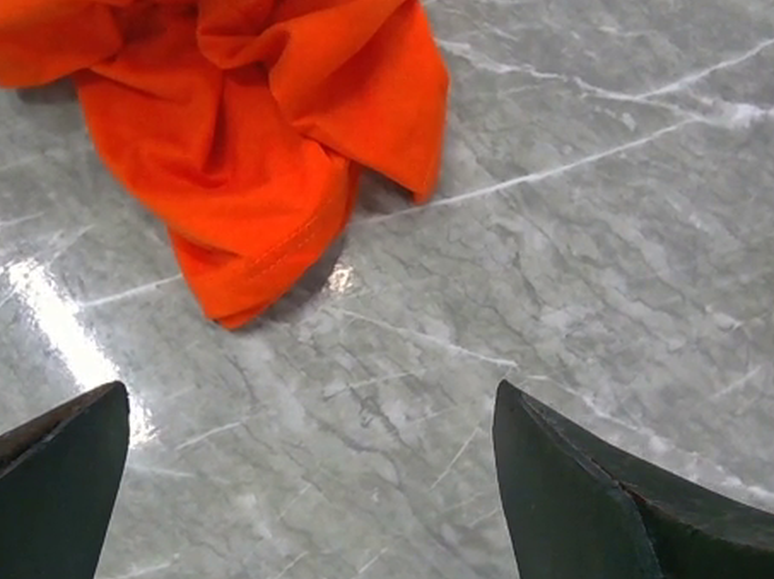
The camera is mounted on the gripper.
The gripper needs to line up with the orange cloth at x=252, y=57; what side-to-side move does that take, in centimeters? Just the number. Positive means right. -> -2.9
What's the forward offset of the orange cloth from the fingertips along the tool axis, in centimeters? Just the number. -> 18.1
